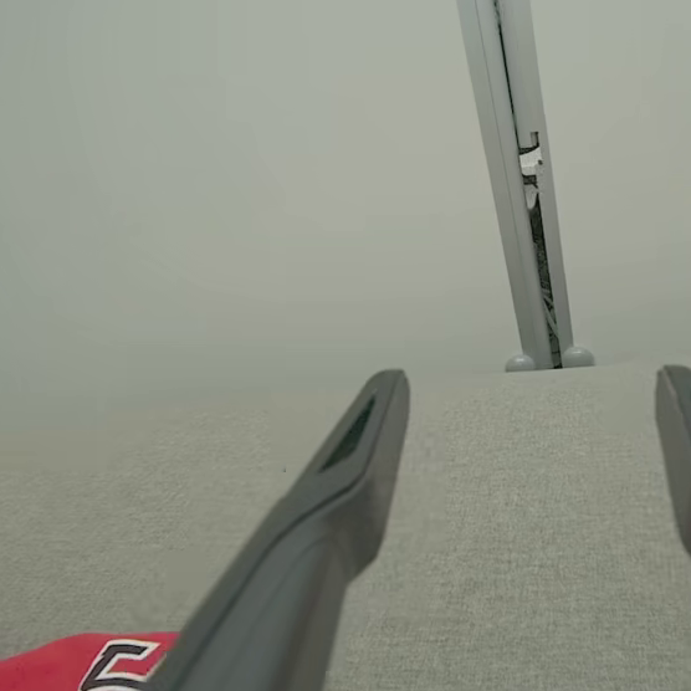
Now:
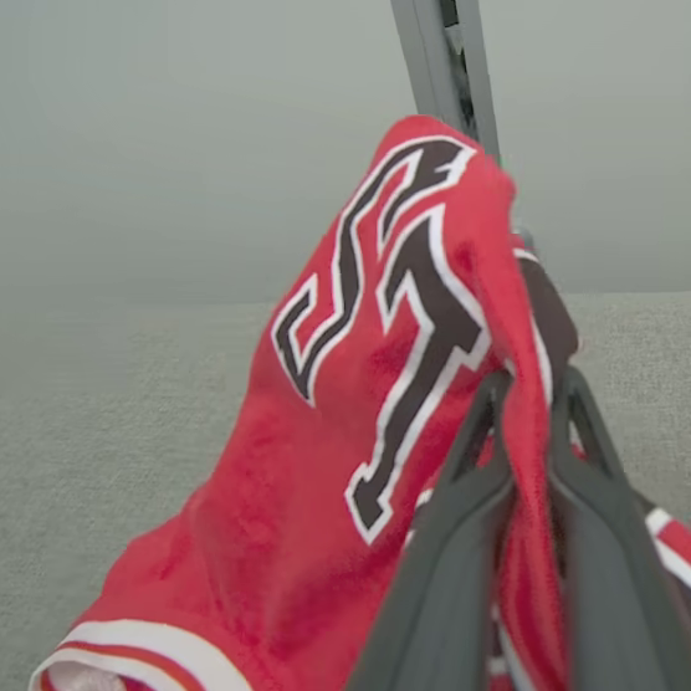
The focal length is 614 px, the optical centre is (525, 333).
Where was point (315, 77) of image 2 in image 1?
[427, 232]
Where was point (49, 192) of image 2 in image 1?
[199, 329]
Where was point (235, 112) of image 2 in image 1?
[362, 260]
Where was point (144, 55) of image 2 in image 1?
[300, 220]
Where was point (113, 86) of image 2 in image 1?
[272, 243]
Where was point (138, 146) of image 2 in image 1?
[281, 289]
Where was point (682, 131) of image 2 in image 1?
out of view
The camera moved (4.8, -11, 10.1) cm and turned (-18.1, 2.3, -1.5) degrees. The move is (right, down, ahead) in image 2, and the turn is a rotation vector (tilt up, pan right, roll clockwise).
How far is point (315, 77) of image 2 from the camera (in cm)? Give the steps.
In image 1: (427, 232)
Lens distortion: small
Corrected for the turn = (427, 232) rotated by (18.1, -2.3, 1.5) degrees = (395, 9)
Parallax in x = 395 − 315 = 80 px
Pixels from centre = 395 − 525 = -130 px
Depth = (focal length × move right − pixels from centre × move ahead) ÷ parallax = (614 × 4.8 − (-130) × 10.1) ÷ 80 = (2947.2 − (-1313)) ÷ 80 = 4260.2 ÷ 80 = 53.3 cm
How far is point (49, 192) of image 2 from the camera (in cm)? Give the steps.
In image 1: (199, 329)
Lens distortion: too large to triangulate
Estimated depth ≈ 62.2 cm
